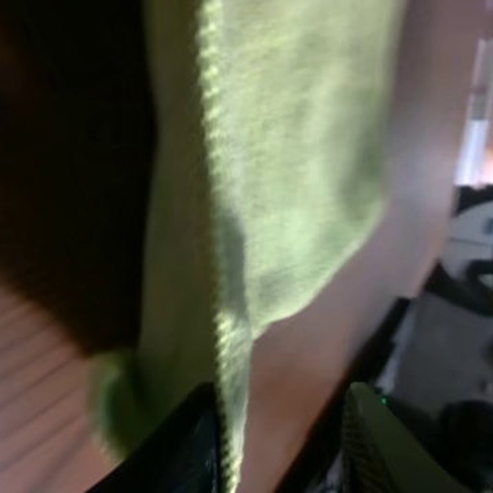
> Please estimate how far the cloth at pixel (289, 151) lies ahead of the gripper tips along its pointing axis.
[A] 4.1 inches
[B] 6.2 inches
[B]
